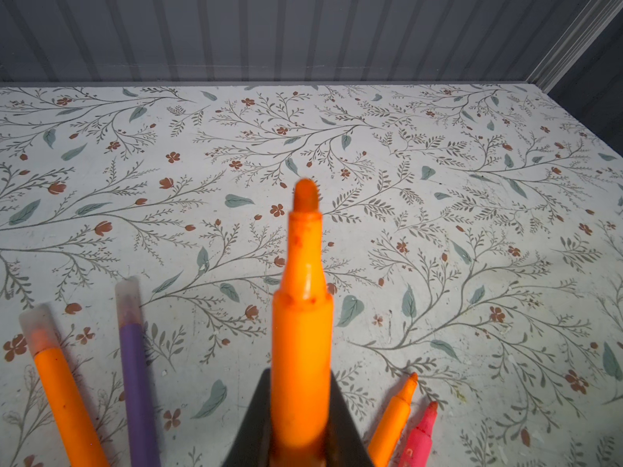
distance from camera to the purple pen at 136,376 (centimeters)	17.8
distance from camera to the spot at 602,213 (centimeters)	38.5
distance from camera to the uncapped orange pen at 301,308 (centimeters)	5.8
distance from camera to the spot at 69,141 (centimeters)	29.1
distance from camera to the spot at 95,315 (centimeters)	20.3
